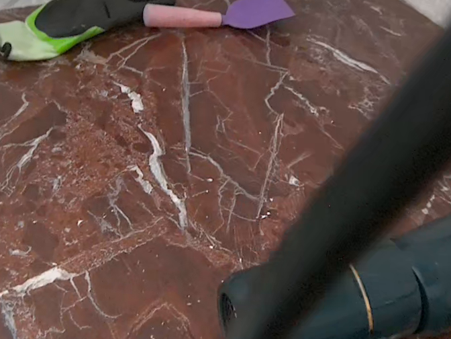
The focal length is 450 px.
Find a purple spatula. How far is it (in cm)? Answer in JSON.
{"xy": [260, 7], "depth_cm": 61.4}
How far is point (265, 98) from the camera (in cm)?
50.7
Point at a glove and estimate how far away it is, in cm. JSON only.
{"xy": [104, 5], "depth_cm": 57.5}
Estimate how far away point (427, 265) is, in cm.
29.9
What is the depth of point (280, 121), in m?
0.482
